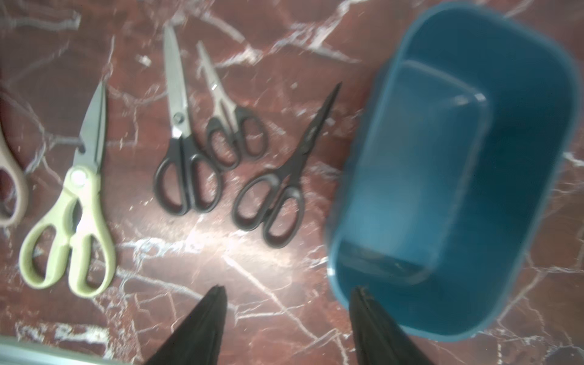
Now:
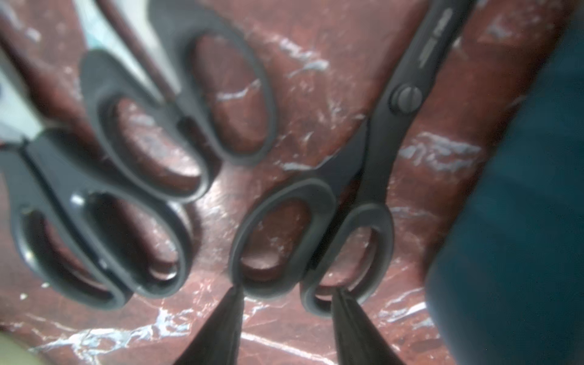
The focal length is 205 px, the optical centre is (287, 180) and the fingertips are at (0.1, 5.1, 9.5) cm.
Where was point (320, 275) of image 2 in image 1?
[271, 221]
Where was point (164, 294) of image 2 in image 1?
[204, 212]
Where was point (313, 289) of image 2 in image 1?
[267, 229]
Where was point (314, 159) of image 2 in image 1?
[277, 164]
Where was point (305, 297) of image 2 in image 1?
[263, 233]
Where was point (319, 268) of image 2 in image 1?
[271, 217]
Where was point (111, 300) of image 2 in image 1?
[180, 210]
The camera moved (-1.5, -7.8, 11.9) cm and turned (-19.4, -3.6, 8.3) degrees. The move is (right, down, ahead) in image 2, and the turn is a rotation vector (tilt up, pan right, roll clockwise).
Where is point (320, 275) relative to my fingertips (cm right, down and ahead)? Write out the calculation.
Match in image 1: (271, 221)
Lens distortion: small
With the camera's turn undone = (271, 221) rotated by (19.4, 3.6, -8.3) degrees = (285, 152)
Parallax in y = 152 - 275 = -123 px
Pixels from centre = 152 - 180 = -28 px
Depth = (focal length · move down - pixels from centre · move ahead) / parallax = (205 · (-7.8) - (-28) · 11.9) / (-123) = (-1599 - (-333.2)) / (-123) = -1265.8 / (-123) = 10.3 cm
Right of the camera ≈ 1.7 cm
Down from the camera ≈ 4.5 cm
Offset = (right, down, depth) - fingertips = (1.7, 4.5, 10.3) - (0.1, 5.1, 9.5) = (1.6, -0.6, 0.8) cm
Between the fingers? maybe
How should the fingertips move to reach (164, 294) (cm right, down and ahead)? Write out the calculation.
Match in image 1: (204, 212)
Lens distortion: small
With the camera's turn undone = (204, 212) rotated by (19.4, 3.6, -8.3) degrees = (219, 153)
Parallax in y = 153 - 294 = -141 px
Pixels from centre = 153 - 180 = -27 px
Depth = (focal length · move down - pixels from centre · move ahead) / parallax = (205 · (-7.8) - (-27) · 11.9) / (-141) = (-1599 - (-321.3)) / (-141) = -1277.7 / (-141) = 9.1 cm
Right of the camera ≈ -5.4 cm
Down from the camera ≈ 4.7 cm
Offset = (right, down, depth) - fingertips = (-5.4, 4.7, 9.1) - (0.1, 5.1, 9.5) = (-5.5, -0.4, -0.4) cm
Between the fingers? no
